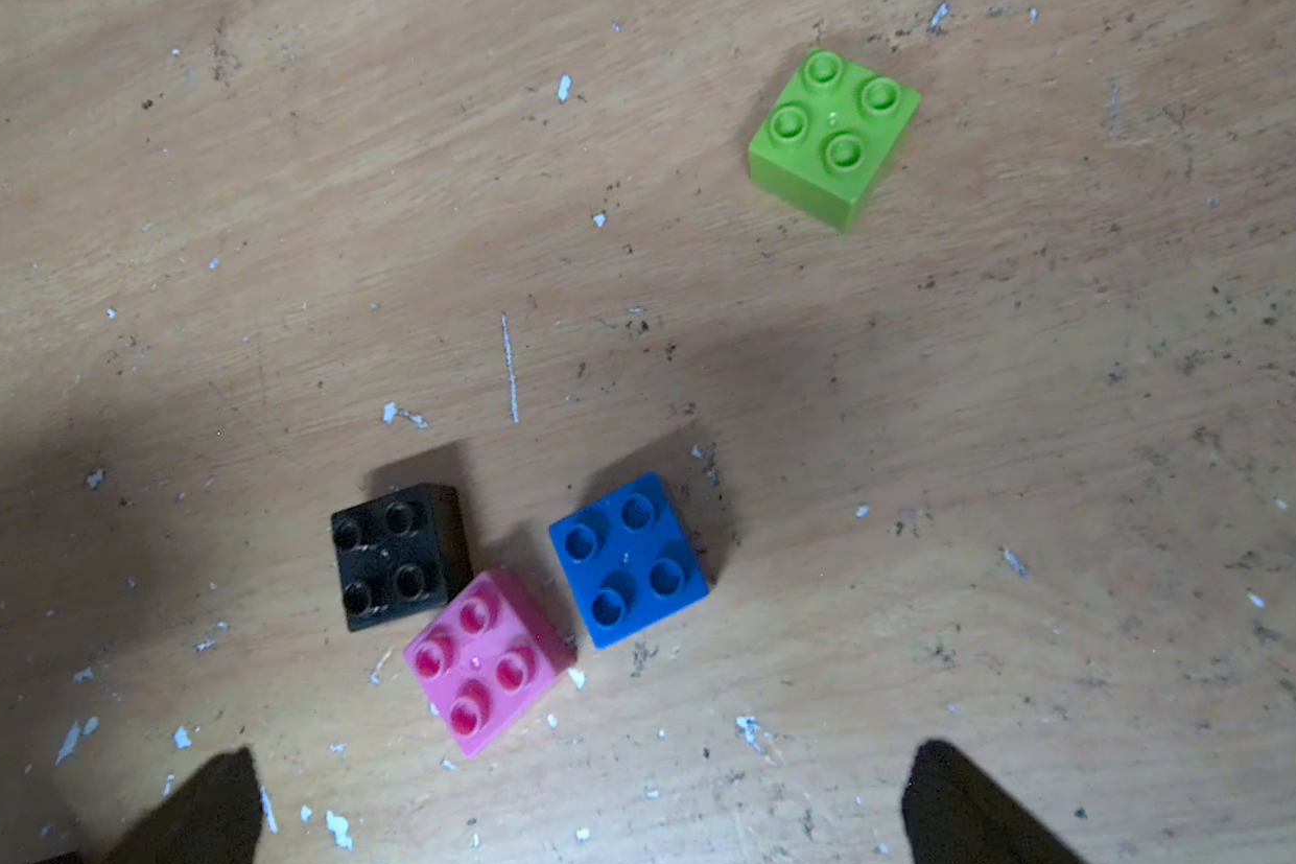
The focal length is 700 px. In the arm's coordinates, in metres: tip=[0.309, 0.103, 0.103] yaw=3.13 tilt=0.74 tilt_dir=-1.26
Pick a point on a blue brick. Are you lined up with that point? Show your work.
Blue brick: at (630, 556)
Going straight down, the gripper lands at: (665, 680)
Error right in the image ≈ -0.005 m
Error up in the image ≈ 0.030 m
Image right, in the arm's axes = (cos(yaw), sin(yaw)) = (cos(3.13), sin(3.13)) = (-1.000, 0.012)
Image up, in the arm's axes = (-sin(yaw), cos(yaw)) = (-0.012, -1.000)
Move = error right × image right + error up × image up = -0.005 × (-1.000, 0.012) + 0.030 × (-0.012, -1.000) = (0.005, -0.030) m
Goal = tip + move = (0.309, 0.103) + (0.005, -0.030) = (0.314, 0.073) m
Distance to move = √(0.005² + (-0.030)²) = 0.030 m
Lined up (within 0.02 m)? 0.030 ≥ 0.02, so no
